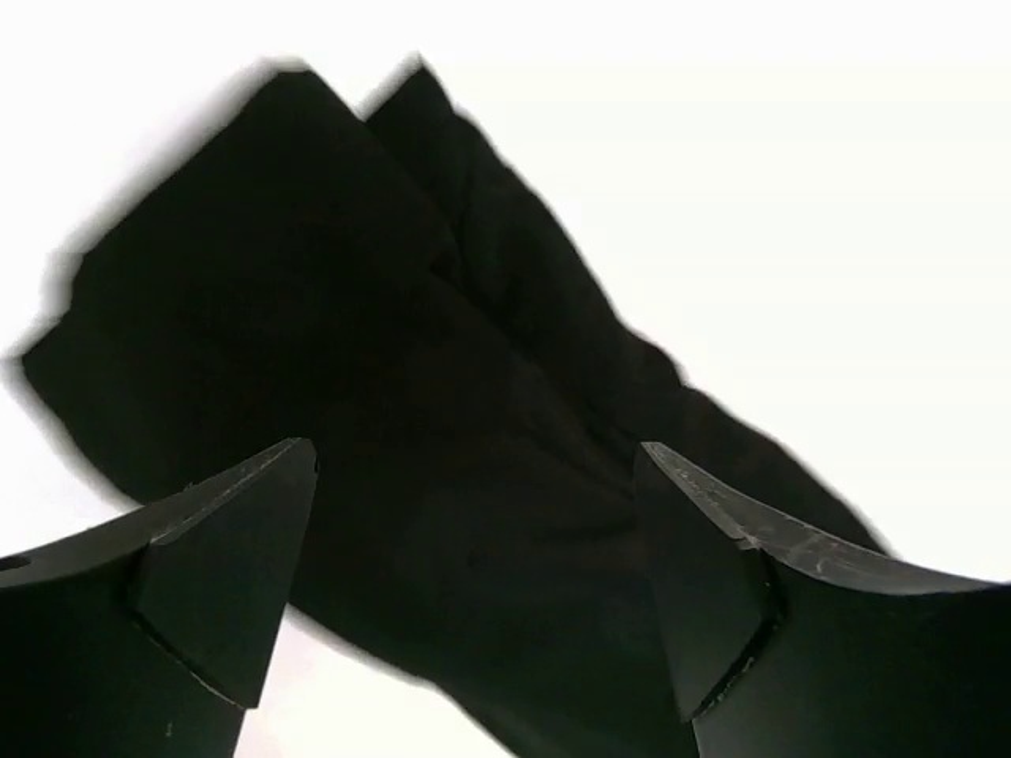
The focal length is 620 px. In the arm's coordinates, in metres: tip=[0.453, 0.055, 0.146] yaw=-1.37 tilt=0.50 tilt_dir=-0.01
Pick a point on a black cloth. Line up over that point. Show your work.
Black cloth: at (338, 280)
Where the gripper would land: (450, 314)
Gap right in the picture ≈ -0.045 m
Gap up in the picture ≈ 0.016 m
Picture right, in the arm's axes = (cos(yaw), sin(yaw)) = (cos(-1.37), sin(-1.37)) = (0.199, -0.980)
Picture up, in the arm's axes = (-sin(yaw), cos(yaw)) = (0.980, 0.199)
Move = gap right × picture right + gap up × picture up = -0.045 × (0.199, -0.980) + 0.016 × (0.980, 0.199) = (0.007, 0.047) m
Goal = tip + move = (0.453, 0.055) + (0.007, 0.047) = (0.460, 0.102) m
Distance to move = √(0.007² + 0.047²) = 0.048 m
Already lined up (within 0.02 m)? 0.048 ≥ 0.02, so no
